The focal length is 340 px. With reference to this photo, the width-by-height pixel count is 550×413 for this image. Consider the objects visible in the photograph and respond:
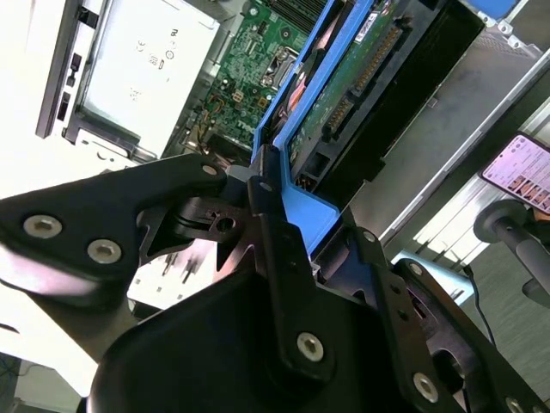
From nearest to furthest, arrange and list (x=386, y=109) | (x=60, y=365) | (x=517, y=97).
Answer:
(x=60, y=365), (x=386, y=109), (x=517, y=97)

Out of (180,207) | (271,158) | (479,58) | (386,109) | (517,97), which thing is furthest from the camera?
(479,58)

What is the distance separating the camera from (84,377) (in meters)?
0.064

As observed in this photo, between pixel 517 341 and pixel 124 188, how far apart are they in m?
2.566

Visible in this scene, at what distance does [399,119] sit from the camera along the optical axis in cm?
12.4

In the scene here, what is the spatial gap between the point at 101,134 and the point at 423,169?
31.2 centimetres

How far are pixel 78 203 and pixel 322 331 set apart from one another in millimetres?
60

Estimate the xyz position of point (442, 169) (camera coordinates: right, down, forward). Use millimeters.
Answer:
(157, -32, 316)

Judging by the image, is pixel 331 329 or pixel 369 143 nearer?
pixel 331 329

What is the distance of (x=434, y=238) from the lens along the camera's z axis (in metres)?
0.565

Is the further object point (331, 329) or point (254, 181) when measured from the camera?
point (254, 181)

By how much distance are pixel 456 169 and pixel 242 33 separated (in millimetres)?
274

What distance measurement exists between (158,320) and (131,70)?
0.266 m

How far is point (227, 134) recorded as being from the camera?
1.475 feet

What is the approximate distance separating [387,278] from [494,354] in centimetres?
3.5

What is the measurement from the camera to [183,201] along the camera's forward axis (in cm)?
10.1

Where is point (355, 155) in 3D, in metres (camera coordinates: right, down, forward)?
(0.032, -0.019, 0.133)

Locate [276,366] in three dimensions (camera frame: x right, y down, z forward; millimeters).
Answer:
(0, 30, 62)

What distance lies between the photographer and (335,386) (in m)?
0.067

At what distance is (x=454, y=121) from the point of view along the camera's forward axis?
35.8 cm

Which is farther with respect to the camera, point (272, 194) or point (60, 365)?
point (272, 194)

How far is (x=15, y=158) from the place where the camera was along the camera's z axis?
48.5 cm

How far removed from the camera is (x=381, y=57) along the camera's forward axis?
0.118m
